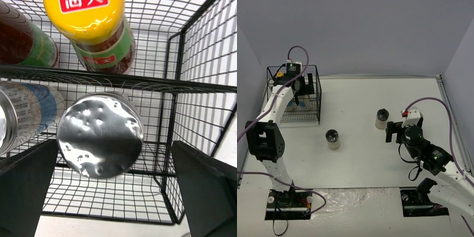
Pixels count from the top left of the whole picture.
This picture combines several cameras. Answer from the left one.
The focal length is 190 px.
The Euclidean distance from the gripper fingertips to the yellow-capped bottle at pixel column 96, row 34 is 8.8 cm.
